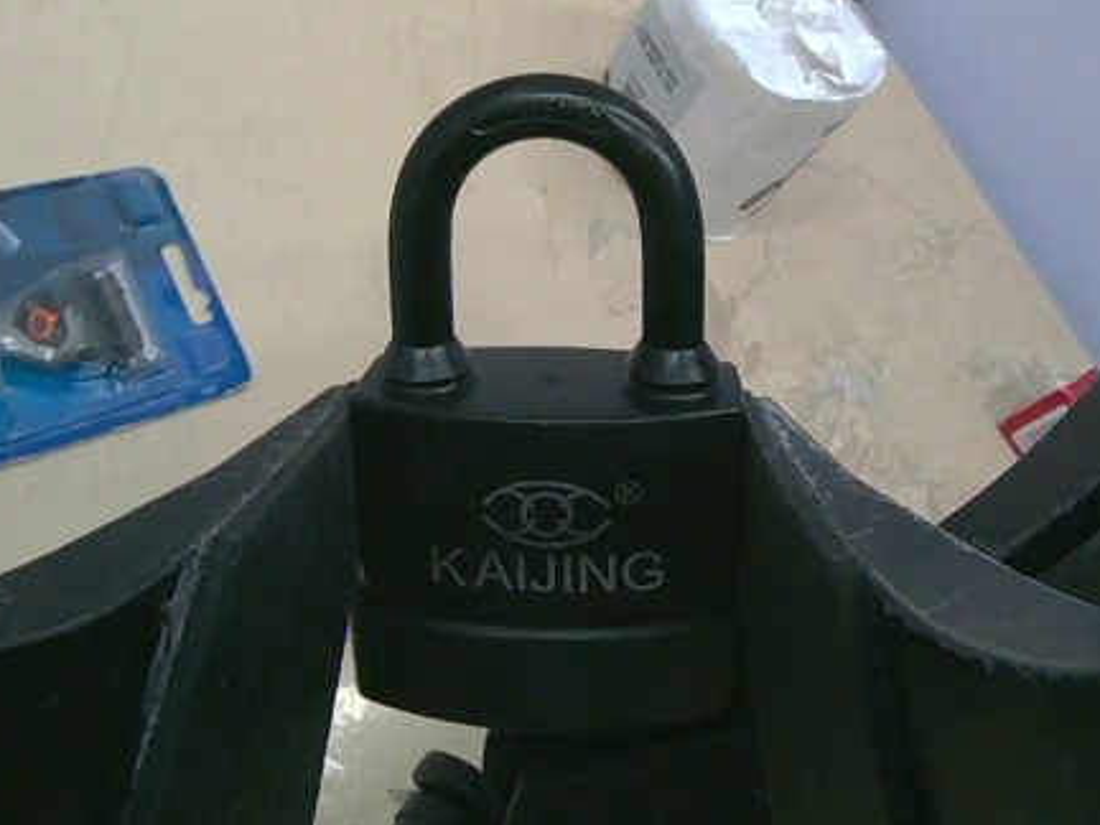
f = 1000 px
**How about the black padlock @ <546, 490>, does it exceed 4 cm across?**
Yes

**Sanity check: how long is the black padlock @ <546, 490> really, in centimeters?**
8.4

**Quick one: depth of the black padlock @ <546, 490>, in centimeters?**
12.4

